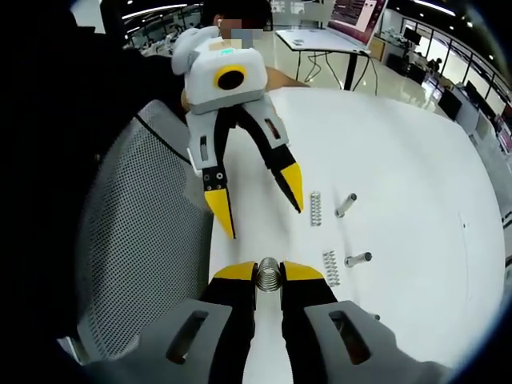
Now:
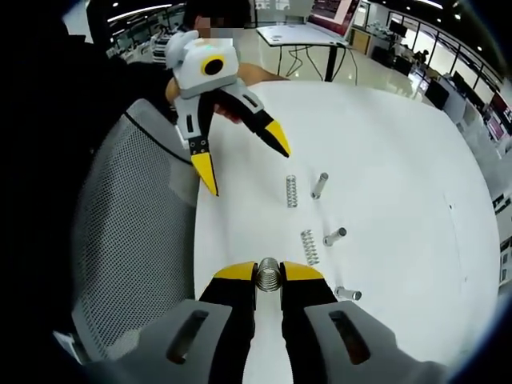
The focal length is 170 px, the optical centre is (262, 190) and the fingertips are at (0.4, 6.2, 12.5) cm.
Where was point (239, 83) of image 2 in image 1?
[266, 100]
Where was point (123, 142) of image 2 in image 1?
[134, 147]
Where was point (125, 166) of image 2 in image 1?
[136, 174]
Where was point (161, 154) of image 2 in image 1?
[176, 161]
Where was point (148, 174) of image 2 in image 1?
[162, 184]
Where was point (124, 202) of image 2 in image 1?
[133, 211]
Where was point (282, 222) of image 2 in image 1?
[304, 240]
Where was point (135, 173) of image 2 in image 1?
[147, 182]
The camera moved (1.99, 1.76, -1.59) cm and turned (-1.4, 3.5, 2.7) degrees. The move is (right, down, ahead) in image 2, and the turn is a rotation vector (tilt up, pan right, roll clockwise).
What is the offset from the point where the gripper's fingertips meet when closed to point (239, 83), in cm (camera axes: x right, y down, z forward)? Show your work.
In image 1: (266, 100)
Lens distortion: too large to triangulate
Depth: about 20.0 cm
Right of the camera: about -3.2 cm
Down from the camera: about -14.7 cm
Offset = (right, down, depth) - fingertips = (-3.2, -14.7, 20.0) - (0.4, 6.2, 12.5) = (-3.6, -20.9, 7.5) cm
Between the fingers? no
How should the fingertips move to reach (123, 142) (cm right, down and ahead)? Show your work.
In image 1: (134, 147)
Lens distortion: too large to triangulate
Depth: about 17.7 cm
Right of the camera: about -20.1 cm
Down from the camera: about -7.0 cm
Offset = (right, down, depth) - fingertips = (-20.1, -7.0, 17.7) - (0.4, 6.2, 12.5) = (-20.5, -13.2, 5.2) cm
Between the fingers? no
